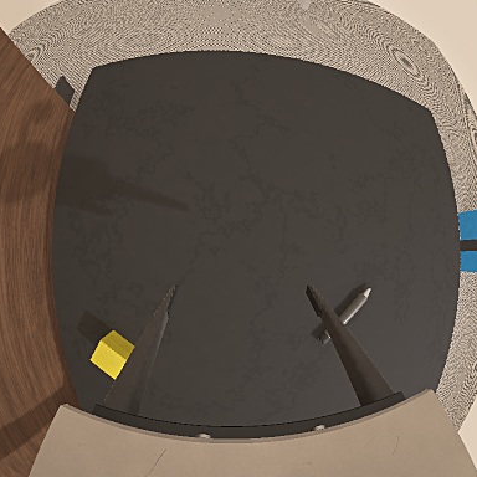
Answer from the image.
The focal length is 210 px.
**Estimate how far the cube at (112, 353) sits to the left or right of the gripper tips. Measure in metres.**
About 0.137 metres to the left.

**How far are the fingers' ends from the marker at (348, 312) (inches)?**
6.8 inches in a straight line.

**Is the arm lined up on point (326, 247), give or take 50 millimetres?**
nope

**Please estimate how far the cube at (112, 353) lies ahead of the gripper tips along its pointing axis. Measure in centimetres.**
It's 1.0 centimetres.

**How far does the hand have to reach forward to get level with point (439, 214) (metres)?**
0.147 metres or so.

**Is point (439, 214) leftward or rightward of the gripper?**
It's right for point (439, 214).

